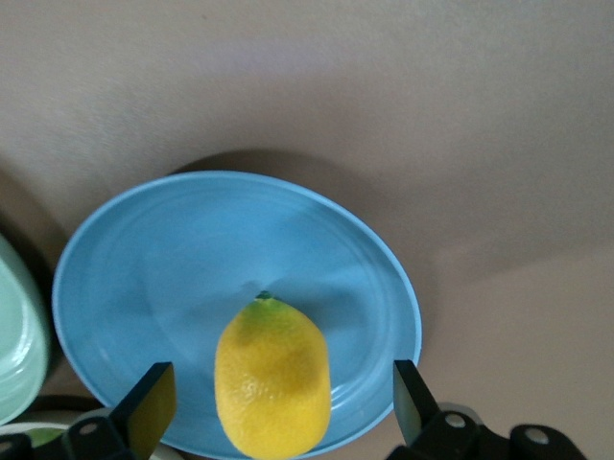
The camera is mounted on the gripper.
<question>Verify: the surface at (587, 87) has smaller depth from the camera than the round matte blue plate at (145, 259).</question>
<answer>yes</answer>
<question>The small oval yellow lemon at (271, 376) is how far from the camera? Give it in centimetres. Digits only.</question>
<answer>18.0</answer>
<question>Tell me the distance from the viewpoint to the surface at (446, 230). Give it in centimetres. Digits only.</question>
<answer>20.0</answer>
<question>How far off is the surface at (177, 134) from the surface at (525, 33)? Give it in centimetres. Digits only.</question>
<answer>16.5</answer>
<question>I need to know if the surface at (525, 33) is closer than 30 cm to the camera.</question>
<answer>yes</answer>
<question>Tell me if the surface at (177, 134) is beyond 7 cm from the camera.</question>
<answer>yes</answer>
